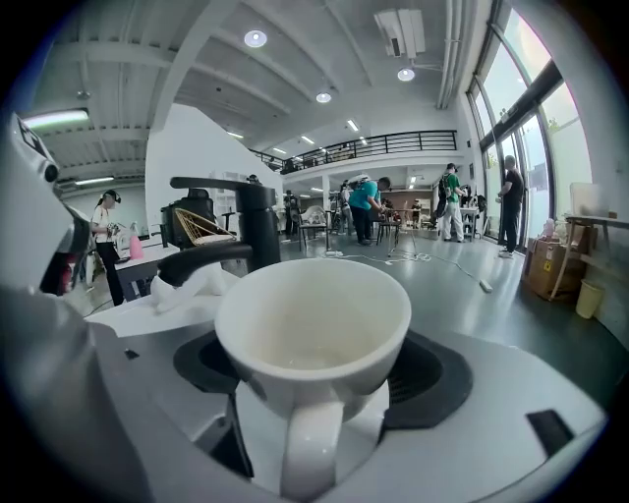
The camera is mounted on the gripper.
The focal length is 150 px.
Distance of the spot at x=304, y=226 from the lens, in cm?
It's roughly 242.9 cm from the lens.
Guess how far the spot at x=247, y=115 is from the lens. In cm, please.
That's 523.6 cm.
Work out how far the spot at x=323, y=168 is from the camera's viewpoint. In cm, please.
Depth: 595.8 cm.
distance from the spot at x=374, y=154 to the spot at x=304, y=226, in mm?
Just about 4634 mm.
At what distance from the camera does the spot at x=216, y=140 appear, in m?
Estimated at 2.945 m.
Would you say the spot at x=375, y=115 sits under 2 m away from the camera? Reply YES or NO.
NO
